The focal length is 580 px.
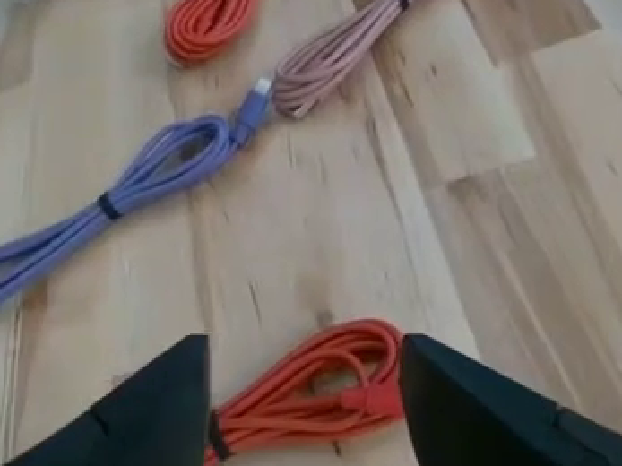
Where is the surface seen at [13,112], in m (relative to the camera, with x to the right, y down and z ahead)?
(-0.166, -0.067, 0.310)

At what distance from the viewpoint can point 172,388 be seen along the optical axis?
7.9cm

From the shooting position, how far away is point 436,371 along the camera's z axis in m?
0.09

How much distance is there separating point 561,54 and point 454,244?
0.09 m

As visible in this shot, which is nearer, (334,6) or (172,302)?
(172,302)

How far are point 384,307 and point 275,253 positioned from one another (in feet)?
0.16

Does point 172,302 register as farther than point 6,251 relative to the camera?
No

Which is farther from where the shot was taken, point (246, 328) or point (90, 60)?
point (90, 60)

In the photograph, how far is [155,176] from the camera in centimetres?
25.2

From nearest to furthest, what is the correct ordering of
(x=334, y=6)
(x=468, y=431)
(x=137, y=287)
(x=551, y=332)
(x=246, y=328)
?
(x=468, y=431) → (x=551, y=332) → (x=246, y=328) → (x=137, y=287) → (x=334, y=6)

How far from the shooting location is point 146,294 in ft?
0.75

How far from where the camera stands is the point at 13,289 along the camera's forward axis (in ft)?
0.78

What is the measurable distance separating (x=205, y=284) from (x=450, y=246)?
0.09 metres

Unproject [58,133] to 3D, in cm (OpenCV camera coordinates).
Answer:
(-13.1, -5.2, 29.2)

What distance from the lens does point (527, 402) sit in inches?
3.07

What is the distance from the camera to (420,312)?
200 mm

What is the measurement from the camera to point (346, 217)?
0.741 feet

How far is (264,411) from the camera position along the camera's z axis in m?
0.18

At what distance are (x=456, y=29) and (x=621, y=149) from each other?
0.290 ft

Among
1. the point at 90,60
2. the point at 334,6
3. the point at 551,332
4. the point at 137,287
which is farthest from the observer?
the point at 90,60

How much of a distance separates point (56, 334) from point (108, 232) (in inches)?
1.95

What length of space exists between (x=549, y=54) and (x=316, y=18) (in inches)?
4.23

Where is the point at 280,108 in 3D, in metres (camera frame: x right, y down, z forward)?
(-0.014, -0.054, 0.256)
